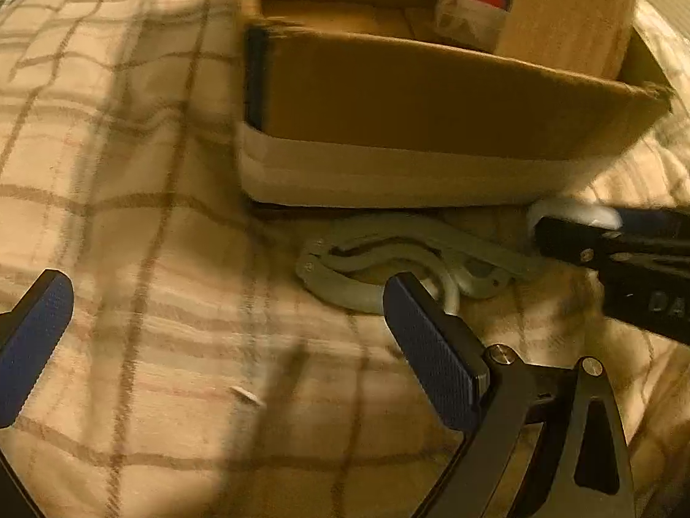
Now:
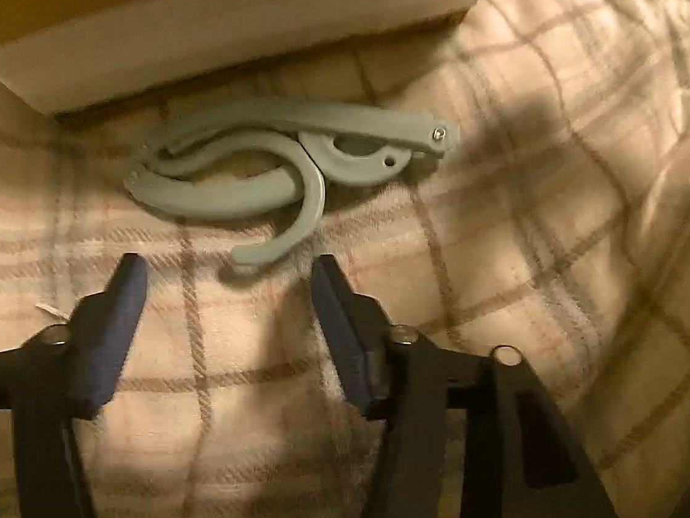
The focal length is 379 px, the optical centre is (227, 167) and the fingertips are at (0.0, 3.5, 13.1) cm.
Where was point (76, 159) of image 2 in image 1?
[268, 248]
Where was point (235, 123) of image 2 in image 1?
[398, 234]
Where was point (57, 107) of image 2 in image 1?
[275, 200]
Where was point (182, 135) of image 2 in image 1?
[355, 237]
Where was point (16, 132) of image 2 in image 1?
[215, 206]
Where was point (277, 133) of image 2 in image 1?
[426, 249]
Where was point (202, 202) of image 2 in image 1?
[363, 296]
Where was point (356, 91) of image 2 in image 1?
[489, 234]
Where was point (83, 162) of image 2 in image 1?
[274, 253]
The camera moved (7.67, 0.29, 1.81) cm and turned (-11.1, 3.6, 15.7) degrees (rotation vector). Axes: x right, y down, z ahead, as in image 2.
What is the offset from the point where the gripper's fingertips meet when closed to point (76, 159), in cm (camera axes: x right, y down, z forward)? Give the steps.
Same point in image 1: (268, 248)
Lens distortion: small
Without the rotation = (268, 248) rotated by (11.1, -3.6, -15.7) degrees = (254, 164)
Shift in x = 254 - 76 = 178 px
Pixels from centre = 254 - 227 = 27 px
Depth = (focal length * move right - pixels from centre * move ahead) / shift = (379 * 7.67 - 27 * 1.81) / 178 = (2906.93 - 48.87) / 178 = 2858.06 / 178 = 16.1 cm
Right of the camera: about -6.8 cm
Down from the camera: about -0.4 cm
From the fingertips = (right, down, depth) - fingertips = (-6.8, -0.4, 16.1) - (0.0, 3.5, 13.1) = (-6.8, -3.9, 3.0) cm
Is that point where the fingertips would close? no
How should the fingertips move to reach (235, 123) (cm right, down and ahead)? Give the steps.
Same point in image 1: (398, 234)
Lens distortion: too large to triangulate
Depth: about 14.4 cm
Right of the camera = (x - centre x) * depth / focal length = (235 - 227) * 14.4 / 379 = 0.3 cm
Down from the camera = (y - centre y) * depth / focal length = (123 - 167) * 14.4 / 379 = -1.7 cm
From the fingertips = (right, down, depth) - fingertips = (0.3, -1.7, 14.4) - (0.0, 3.5, 13.1) = (0.3, -5.2, 1.3) cm
Is that point where the fingertips would close? no
